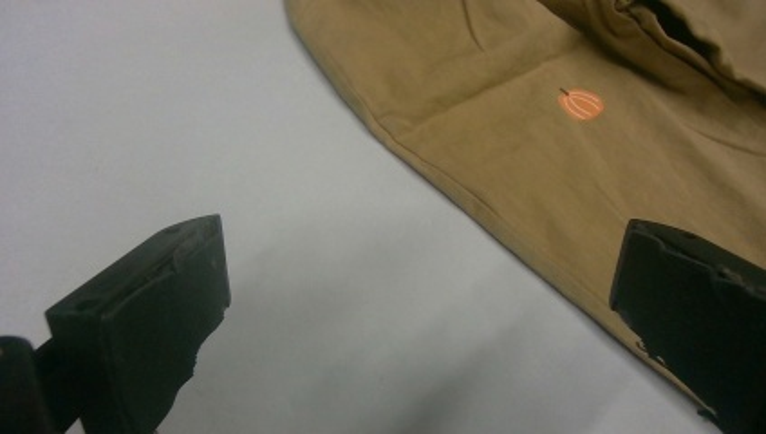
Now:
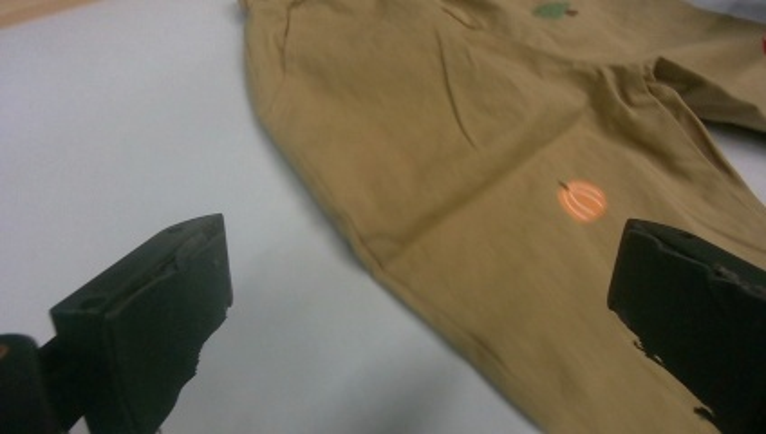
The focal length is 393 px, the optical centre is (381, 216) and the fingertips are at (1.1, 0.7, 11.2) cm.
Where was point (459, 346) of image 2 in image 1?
[458, 197]
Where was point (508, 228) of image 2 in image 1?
[510, 118]
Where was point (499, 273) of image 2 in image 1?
[498, 149]
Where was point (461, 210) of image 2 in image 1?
[467, 100]
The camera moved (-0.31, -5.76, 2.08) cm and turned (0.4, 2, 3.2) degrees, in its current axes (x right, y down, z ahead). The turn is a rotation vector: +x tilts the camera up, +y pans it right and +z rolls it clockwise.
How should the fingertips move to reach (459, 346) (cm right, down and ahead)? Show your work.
Same point in image 1: (458, 197)
Lens distortion: small
Corrected for the turn = (458, 197) rotated by (-0.4, -2, -3.2) degrees = (443, 196)
Parallax in y = 196 − 346 = -150 px
Pixels from centre = 196 − 216 = -20 px
Depth = (focal length × move down − pixels from centre × move ahead) ÷ parallax = (393 × (-5.76) − (-20) × 2.08) ÷ (-150) = (-2263.68 − (-41.6)) ÷ (-150) = -2222.08 ÷ (-150) = 14.8 cm
Right of the camera = (x − centre x) × depth ÷ focal length = (459 − 381) × 14.8 ÷ 393 = 2.9 cm
Down from the camera = (y − centre y) × depth ÷ focal length = (346 − 216) × 14.8 ÷ 393 = 4.9 cm
From the fingertips = (right, down, depth) − fingertips = (2.9, 4.9, 14.8) − (1.1, 0.7, 11.2) = (1.8, 4.2, 3.6) cm
Between the fingers? no
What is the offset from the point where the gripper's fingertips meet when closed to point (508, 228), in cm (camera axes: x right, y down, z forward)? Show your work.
Same point in image 1: (510, 118)
Lens distortion: small
Corrected for the turn = (510, 118) rotated by (-0.4, -2, -3.2) degrees = (489, 115)
Parallax in y = 115 − 228 = -113 px
Pixels from centre = 115 − 216 = -101 px
Depth = (focal length × move down − pixels from centre × move ahead) ÷ parallax = (393 × (-5.76) − (-101) × 2.08) ÷ (-113) = (-2263.68 − (-210.08)) ÷ (-113) = -2053.6 ÷ (-113) = 18.2 cm
Right of the camera = (x − centre x) × depth ÷ focal length = (508 − 381) × 18.2 ÷ 393 = 5.9 cm
Down from the camera = (y − centre y) × depth ÷ focal length = (228 − 216) × 18.2 ÷ 393 = 0.6 cm
From the fingertips = (right, down, depth) − fingertips = (5.9, 0.6, 18.2) − (1.1, 0.7, 11.2) = (4.8, -0.1, 7.0) cm
Between the fingers? no
